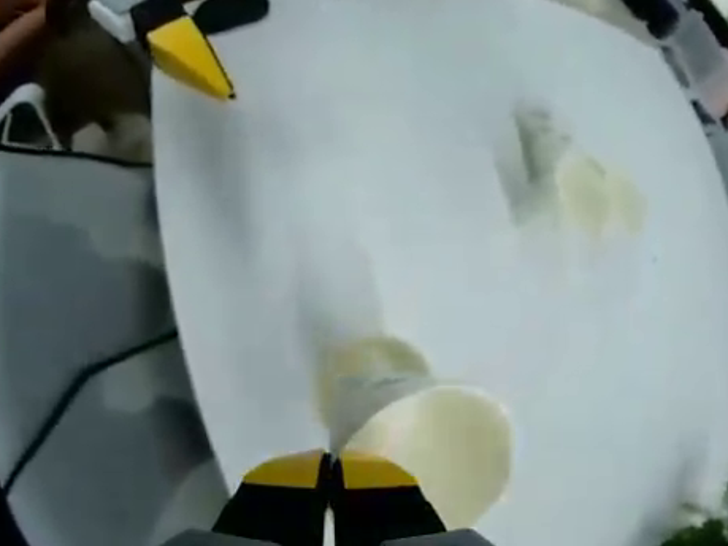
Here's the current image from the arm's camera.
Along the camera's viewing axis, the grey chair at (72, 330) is 177 millimetres out.
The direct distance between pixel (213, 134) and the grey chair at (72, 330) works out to 219 millimetres.
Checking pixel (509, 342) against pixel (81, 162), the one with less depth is pixel (81, 162).
